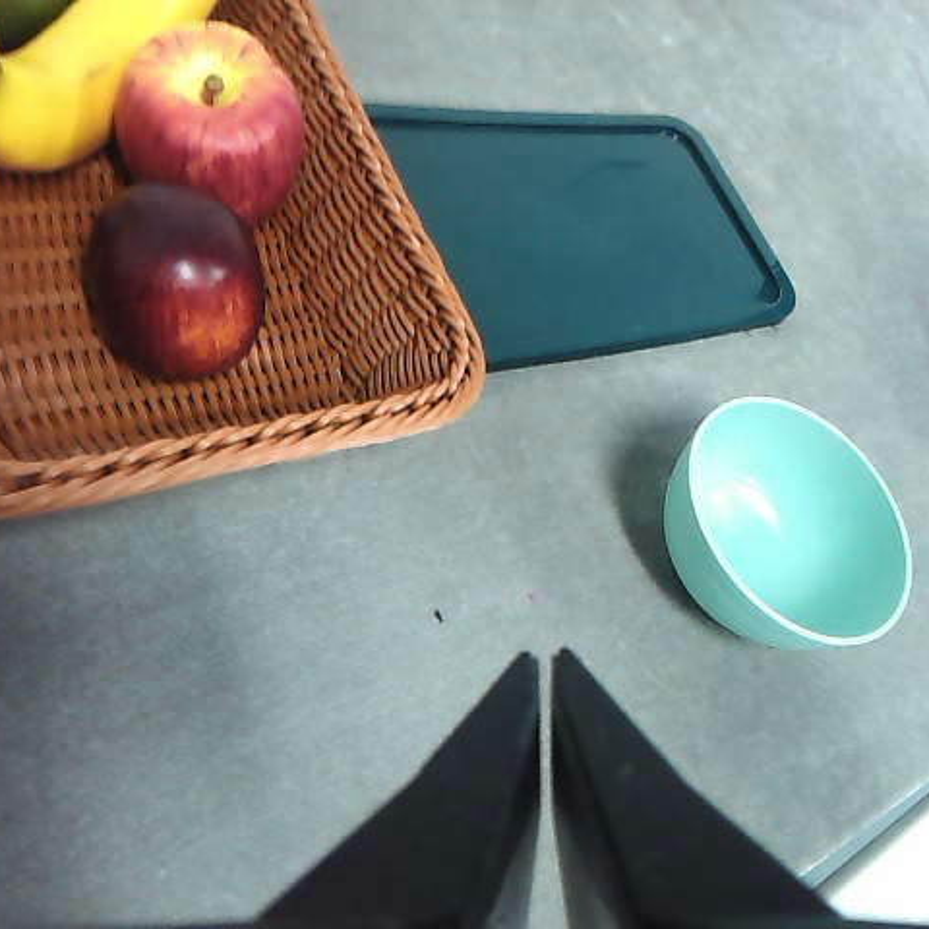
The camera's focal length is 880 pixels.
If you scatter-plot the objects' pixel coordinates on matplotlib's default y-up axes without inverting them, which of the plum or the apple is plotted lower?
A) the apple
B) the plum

A

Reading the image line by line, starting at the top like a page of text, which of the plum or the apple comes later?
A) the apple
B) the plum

B

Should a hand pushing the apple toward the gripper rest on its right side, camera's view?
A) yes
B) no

B

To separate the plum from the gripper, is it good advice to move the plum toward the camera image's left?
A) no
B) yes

B

